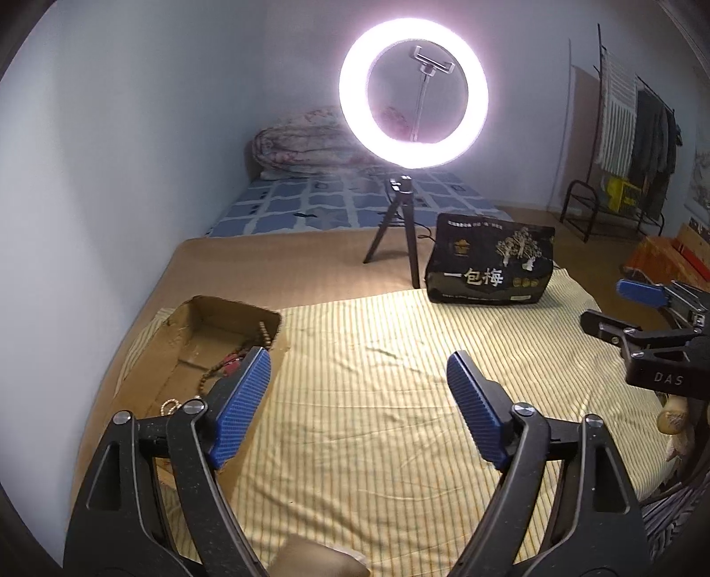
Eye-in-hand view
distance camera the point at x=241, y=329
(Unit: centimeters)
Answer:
about 37.8 centimeters
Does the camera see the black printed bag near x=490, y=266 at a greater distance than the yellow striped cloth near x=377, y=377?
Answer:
yes
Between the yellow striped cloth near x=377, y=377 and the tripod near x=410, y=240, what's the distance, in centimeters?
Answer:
about 25.4 centimeters
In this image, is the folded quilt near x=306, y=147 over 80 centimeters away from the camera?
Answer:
yes
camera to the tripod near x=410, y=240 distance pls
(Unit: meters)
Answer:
about 0.483 meters
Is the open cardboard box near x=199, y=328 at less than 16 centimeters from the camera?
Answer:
no
